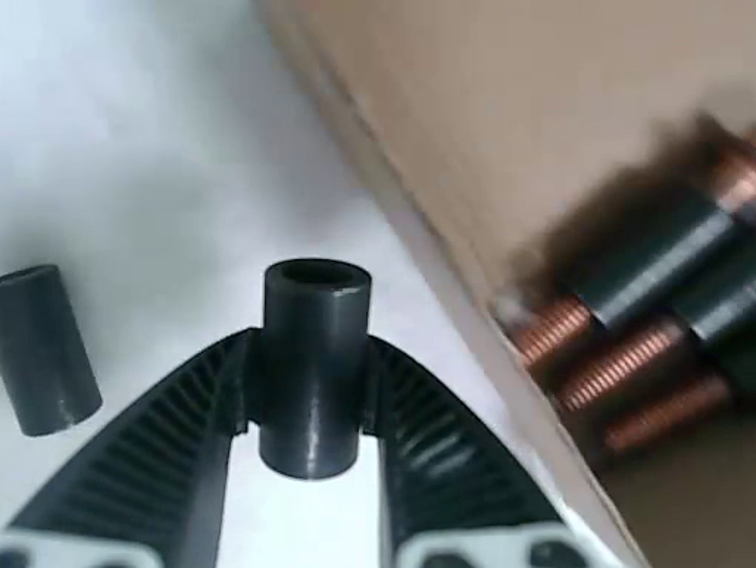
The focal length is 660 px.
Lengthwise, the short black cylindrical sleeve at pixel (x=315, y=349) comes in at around 42 mm.
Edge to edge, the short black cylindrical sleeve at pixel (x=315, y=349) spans 20 mm.
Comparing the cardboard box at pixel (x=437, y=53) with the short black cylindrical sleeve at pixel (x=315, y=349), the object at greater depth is the cardboard box.
